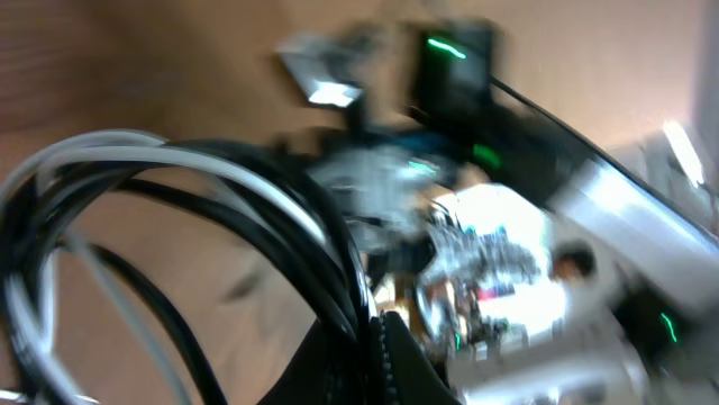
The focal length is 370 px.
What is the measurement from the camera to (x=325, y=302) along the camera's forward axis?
80 mm

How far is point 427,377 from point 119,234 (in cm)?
25.9

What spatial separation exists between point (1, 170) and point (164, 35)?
0.696 feet

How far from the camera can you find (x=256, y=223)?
3.25 inches

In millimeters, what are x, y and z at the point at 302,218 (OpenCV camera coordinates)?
(-14, 4, 83)

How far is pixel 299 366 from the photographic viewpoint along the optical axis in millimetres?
66

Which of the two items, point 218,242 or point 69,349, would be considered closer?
point 69,349

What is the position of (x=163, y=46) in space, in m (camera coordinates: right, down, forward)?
(-0.188, -0.147, 0.342)

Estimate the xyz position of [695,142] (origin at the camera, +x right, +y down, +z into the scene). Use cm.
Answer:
(226.9, -41.1, 245.8)

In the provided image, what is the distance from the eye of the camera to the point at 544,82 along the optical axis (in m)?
0.786

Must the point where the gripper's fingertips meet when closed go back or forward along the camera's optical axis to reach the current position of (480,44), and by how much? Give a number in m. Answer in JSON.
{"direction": "forward", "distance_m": 0.139}

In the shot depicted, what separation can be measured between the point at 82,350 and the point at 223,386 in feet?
0.424

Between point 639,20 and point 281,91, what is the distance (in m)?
0.717

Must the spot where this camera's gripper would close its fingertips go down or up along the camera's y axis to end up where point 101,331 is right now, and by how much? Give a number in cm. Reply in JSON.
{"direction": "down", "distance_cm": 4.5}

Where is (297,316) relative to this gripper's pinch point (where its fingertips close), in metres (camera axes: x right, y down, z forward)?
(-0.081, 0.110, 0.366)

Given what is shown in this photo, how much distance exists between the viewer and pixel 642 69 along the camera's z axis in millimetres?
765

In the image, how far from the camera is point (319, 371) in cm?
6.5

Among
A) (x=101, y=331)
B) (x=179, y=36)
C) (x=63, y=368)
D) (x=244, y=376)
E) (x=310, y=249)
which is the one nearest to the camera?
(x=310, y=249)

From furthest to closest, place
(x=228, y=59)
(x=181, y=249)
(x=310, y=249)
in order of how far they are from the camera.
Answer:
1. (x=228, y=59)
2. (x=181, y=249)
3. (x=310, y=249)

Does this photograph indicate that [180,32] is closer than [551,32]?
Yes

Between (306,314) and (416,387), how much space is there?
0.451 meters

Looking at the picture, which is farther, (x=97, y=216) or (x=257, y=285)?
(x=257, y=285)

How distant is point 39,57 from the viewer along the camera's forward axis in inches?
8.95

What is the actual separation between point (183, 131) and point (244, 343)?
210 millimetres

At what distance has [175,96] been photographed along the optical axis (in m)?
0.342

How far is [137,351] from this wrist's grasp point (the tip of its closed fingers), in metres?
0.217

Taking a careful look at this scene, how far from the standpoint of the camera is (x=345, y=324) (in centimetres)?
8.0
